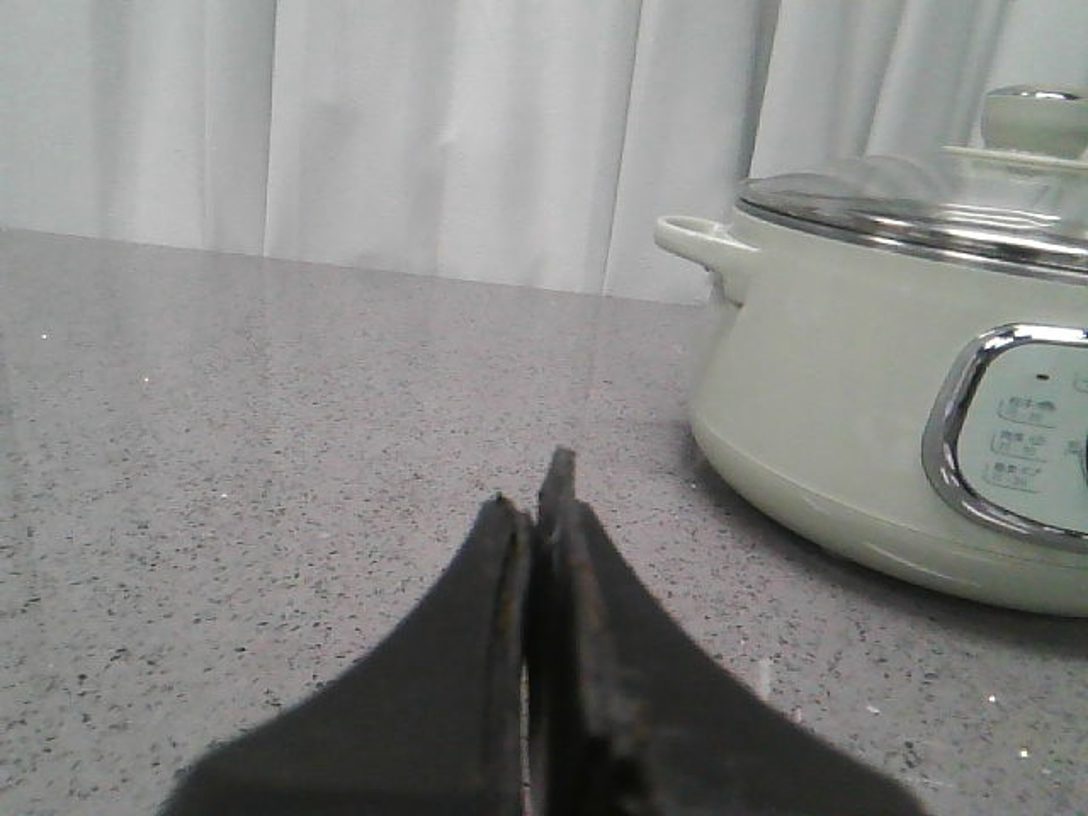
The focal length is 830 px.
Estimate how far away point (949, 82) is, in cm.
73.8
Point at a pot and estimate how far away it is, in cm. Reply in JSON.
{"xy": [889, 398], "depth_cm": 29.9}
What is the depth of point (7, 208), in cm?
76.5
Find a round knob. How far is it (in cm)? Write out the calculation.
Location: (1025, 118)
Endpoints: (1032, 152), (1037, 88)
Apparent span = √((1037 - 1032)² + (152 - 88)²) = 64 px
True span ≈ 2.6 cm
Depth = focal length · true span / apparent span = 830 · 2.6 / 64 = 33.7 cm
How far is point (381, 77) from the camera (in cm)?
73.0
